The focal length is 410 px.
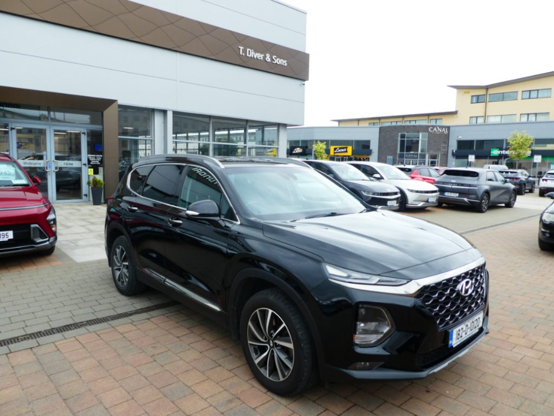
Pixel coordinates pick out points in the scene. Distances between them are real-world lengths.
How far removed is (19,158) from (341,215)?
12.9m

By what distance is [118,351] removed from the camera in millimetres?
3666

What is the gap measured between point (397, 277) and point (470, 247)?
1.09 m

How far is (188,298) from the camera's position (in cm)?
383

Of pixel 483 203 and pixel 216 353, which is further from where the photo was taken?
pixel 483 203

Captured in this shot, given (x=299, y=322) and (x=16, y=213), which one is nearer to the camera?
(x=299, y=322)

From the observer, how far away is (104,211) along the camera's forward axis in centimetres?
1247

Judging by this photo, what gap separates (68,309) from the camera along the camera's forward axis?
15.4 ft

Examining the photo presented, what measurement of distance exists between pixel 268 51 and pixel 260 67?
924 mm

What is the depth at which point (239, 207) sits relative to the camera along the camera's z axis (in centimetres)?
345

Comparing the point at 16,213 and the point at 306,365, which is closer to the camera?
the point at 306,365

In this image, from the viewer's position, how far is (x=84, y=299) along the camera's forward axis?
4977 mm

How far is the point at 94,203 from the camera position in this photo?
13.9 m

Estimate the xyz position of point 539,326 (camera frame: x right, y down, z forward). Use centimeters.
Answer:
(280, 127, 437)

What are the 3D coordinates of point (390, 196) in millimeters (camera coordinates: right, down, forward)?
(3482, -339, 12531)

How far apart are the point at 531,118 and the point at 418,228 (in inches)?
2790

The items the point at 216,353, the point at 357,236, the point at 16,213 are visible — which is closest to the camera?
the point at 357,236

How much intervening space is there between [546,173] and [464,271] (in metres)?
27.3

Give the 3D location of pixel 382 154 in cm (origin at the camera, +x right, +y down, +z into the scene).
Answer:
(1658, -844, 6425)

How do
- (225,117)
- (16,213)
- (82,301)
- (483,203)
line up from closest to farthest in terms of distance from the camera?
(82,301) < (16,213) < (483,203) < (225,117)

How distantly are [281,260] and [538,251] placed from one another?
7.55 meters

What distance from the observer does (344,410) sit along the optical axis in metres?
2.84

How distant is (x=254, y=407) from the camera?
2852 millimetres
